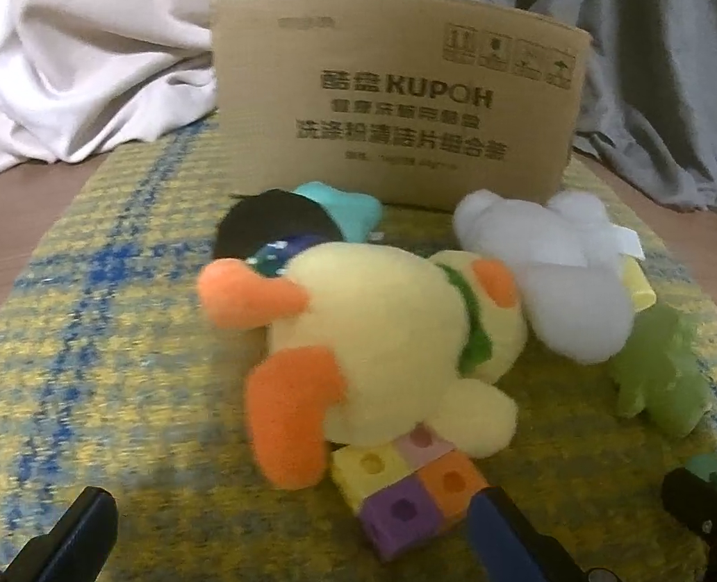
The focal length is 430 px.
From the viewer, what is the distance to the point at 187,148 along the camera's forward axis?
0.388 meters

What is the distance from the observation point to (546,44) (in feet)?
0.688

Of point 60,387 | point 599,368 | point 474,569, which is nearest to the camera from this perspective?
point 474,569

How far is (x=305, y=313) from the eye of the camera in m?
0.126

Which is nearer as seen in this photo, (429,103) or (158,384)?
(158,384)

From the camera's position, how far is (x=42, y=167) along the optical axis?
0.402 metres

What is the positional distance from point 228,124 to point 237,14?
0.253 ft

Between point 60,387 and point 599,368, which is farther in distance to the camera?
point 599,368

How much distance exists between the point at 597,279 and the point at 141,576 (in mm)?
198

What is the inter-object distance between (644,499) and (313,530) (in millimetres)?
144

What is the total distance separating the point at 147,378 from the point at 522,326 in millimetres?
160

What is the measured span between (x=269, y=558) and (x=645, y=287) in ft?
0.787

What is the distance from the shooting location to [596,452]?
0.518 feet

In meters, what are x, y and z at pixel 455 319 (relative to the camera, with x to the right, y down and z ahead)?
(0.032, 0.009, 0.140)

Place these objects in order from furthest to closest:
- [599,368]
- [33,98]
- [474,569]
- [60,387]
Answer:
[33,98]
[599,368]
[60,387]
[474,569]

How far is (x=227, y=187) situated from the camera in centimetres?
31.5

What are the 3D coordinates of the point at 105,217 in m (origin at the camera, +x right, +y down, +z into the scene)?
(-0.189, -0.064, 0.283)

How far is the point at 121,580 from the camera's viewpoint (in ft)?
0.336

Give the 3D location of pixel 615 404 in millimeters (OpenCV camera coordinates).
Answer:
(129, 48, 178)

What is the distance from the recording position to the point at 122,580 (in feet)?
0.335

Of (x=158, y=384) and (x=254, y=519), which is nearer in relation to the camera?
(x=254, y=519)

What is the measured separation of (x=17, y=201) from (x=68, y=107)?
11.3 cm

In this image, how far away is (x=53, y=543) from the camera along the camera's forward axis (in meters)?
0.061
